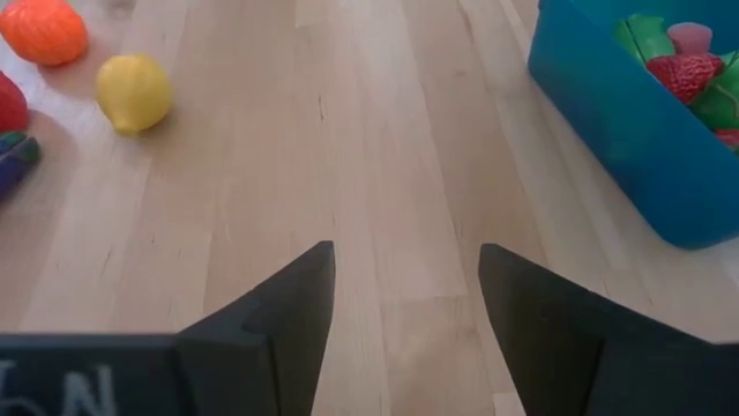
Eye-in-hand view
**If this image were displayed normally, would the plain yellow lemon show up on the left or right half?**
left

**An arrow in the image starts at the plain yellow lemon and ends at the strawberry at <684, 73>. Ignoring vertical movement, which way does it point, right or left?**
right

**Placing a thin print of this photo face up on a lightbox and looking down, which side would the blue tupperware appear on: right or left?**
right

